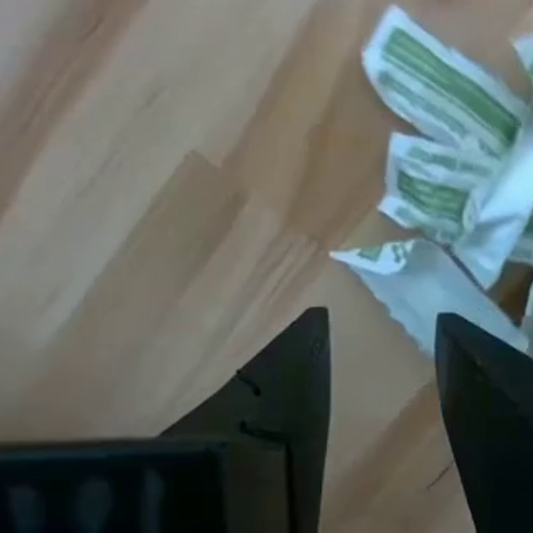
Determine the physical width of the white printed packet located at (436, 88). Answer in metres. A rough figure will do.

Around 0.02 m.

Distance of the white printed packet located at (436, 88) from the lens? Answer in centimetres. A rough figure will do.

Around 12 cm.

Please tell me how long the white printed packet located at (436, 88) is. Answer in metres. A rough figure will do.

Around 0.04 m.

